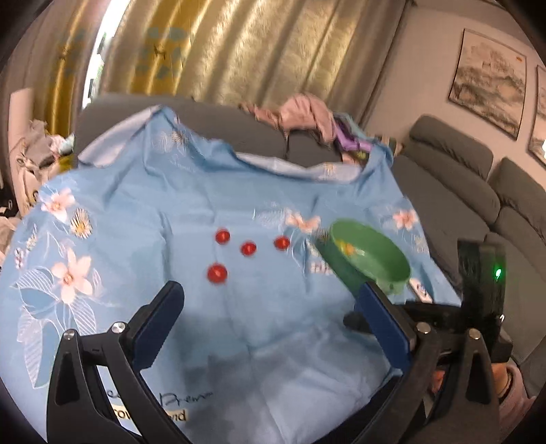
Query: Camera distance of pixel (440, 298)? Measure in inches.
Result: About 18.1 inches from the camera.
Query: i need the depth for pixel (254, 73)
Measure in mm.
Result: It's about 894 millimeters away.
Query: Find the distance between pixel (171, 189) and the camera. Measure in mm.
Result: The camera is 438 millimeters from pixel (171, 189).
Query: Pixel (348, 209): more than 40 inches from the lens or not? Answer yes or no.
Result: No.
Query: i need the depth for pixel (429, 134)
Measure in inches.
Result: Maybe 35.1 inches.
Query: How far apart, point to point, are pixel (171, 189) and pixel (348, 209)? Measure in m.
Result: ~0.605 meters
